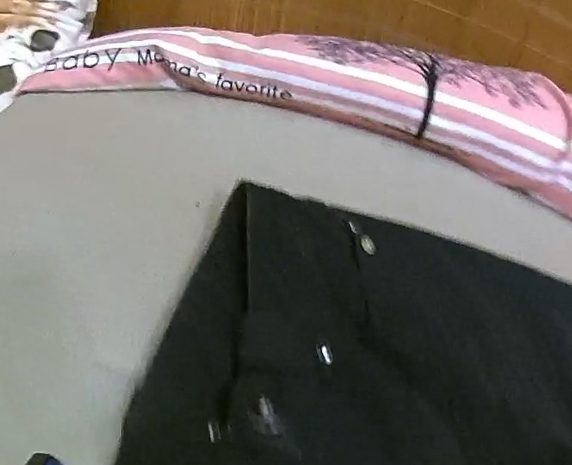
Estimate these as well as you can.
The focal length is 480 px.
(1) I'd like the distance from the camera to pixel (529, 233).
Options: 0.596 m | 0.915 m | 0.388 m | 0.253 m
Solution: 0.388 m
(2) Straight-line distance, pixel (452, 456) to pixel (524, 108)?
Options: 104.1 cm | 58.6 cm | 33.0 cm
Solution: 33.0 cm
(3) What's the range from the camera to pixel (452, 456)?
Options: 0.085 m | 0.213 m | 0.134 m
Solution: 0.213 m
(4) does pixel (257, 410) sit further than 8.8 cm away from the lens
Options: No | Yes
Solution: Yes
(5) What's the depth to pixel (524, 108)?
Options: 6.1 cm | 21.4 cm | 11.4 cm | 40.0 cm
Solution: 40.0 cm
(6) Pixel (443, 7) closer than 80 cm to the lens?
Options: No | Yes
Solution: Yes
